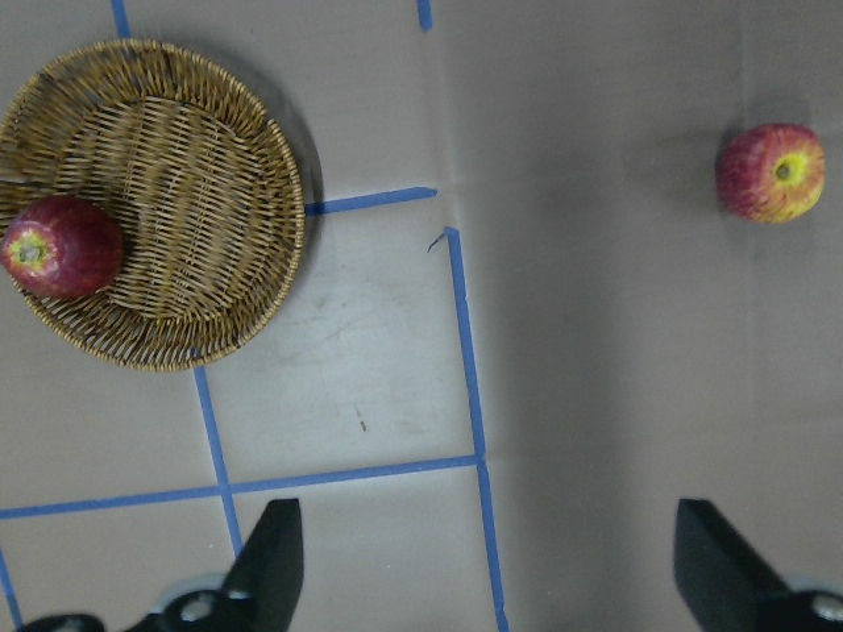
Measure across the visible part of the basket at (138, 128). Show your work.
Actual size ≈ 25.0 cm
Opposite edges: (152, 41), (152, 369)
Size in pixels = 369 - 41 = 328 px
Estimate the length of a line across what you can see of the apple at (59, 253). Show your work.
Actual size ≈ 7.9 cm
Opposite edges: (25, 288), (102, 210)
Size in pixels = sqrt((102 - 25)^2 + (288 - 210)^2) = 110 px
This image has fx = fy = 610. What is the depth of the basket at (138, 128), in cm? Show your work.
Distance from the camera = focal length * actual size / size in pixels = 610 * 25.0 / 328 = 46.5 cm
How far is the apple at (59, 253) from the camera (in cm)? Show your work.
Distance from the camera = focal length * actual size / size in pixels = 610 * 7.9 / 110 = 43.8 cm
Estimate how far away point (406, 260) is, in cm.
51.0
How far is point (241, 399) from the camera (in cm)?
54.1
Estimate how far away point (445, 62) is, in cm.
47.7
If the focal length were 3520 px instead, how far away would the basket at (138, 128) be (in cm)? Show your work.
Distance from the camera = focal length * actual size / size in pixels = 3520 * 25.0 / 328 = 268.3 cm
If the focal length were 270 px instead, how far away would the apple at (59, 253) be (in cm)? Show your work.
Distance from the camera = focal length * actual size / size in pixels = 270 * 7.9 / 110 = 19.4 cm
